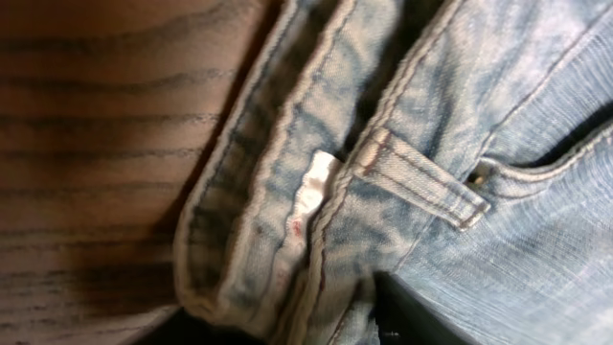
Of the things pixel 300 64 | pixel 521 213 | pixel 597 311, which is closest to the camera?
pixel 300 64

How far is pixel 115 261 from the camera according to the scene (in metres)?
0.082

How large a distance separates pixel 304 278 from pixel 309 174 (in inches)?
1.17

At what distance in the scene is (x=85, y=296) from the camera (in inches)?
3.21

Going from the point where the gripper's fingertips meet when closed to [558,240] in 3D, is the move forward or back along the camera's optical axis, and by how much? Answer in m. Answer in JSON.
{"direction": "forward", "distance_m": 0.022}

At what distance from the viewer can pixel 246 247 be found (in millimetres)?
78

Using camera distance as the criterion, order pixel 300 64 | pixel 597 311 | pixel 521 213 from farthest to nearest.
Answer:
pixel 597 311 → pixel 521 213 → pixel 300 64

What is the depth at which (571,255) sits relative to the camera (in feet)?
0.404

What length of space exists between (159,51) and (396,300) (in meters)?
0.079

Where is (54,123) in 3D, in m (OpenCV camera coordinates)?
(-0.056, -0.011, 0.068)

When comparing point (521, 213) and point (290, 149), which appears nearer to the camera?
point (290, 149)

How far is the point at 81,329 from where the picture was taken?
0.084m

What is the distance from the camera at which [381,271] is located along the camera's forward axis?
0.295ft

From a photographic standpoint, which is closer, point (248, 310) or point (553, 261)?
point (248, 310)

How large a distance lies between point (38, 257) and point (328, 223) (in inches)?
2.82

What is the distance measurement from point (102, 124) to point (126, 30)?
0.071ft

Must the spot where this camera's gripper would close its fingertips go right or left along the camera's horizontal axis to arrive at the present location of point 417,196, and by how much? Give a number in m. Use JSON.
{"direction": "right", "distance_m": 0.031}

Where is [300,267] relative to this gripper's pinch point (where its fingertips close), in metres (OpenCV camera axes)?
(-0.001, -0.008, -0.010)

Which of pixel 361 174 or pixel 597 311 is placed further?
pixel 597 311

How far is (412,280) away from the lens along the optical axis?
101mm

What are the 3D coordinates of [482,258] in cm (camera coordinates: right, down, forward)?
(6.0, 2.9, 10.7)

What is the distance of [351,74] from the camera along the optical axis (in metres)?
0.073

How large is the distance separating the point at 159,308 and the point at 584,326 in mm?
193

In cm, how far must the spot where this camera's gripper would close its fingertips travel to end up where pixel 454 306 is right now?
6.0

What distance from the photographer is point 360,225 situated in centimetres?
8.4

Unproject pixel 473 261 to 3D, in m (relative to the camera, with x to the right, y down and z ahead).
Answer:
(0.057, 0.030, 0.106)
